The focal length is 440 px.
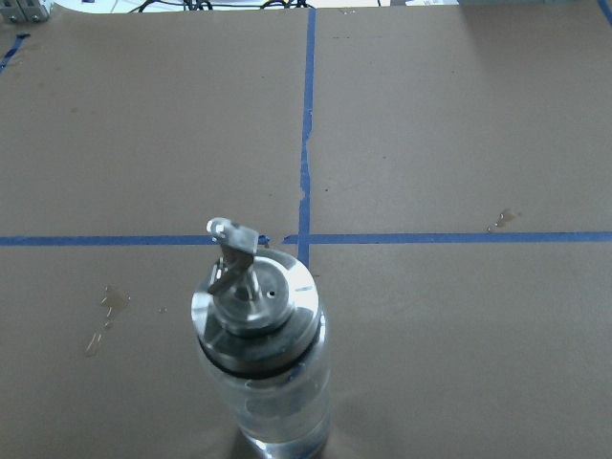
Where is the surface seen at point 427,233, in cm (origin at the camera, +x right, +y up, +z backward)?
(10.8, -0.5, -39.6)

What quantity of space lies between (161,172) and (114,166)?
51mm

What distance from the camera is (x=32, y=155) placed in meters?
0.470

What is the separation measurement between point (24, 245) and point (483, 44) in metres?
0.571

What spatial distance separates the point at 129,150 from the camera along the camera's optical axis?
0.471 m

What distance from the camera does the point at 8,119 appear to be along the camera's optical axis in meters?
0.507

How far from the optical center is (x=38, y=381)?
0.326m

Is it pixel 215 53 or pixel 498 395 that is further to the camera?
pixel 215 53

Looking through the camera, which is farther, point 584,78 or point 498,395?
point 584,78

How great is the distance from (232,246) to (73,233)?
327 millimetres

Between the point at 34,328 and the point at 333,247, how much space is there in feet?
0.824

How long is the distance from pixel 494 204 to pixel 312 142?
7.58 inches

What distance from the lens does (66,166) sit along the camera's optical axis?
45.9cm

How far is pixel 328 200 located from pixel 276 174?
0.062 m

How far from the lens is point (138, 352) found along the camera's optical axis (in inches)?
13.29

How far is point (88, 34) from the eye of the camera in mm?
609

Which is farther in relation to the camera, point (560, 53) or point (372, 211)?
point (560, 53)

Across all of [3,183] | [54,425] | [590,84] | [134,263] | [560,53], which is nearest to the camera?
[54,425]

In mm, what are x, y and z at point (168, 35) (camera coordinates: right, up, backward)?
(-188, 262, -602)

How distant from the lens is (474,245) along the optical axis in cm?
38.8

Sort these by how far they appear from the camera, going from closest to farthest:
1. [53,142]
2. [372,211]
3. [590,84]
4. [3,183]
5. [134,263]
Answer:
[134,263] → [372,211] → [3,183] → [53,142] → [590,84]

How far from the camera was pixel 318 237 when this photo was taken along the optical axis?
397 millimetres

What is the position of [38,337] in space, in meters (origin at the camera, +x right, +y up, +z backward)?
(-0.211, -0.086, -0.347)
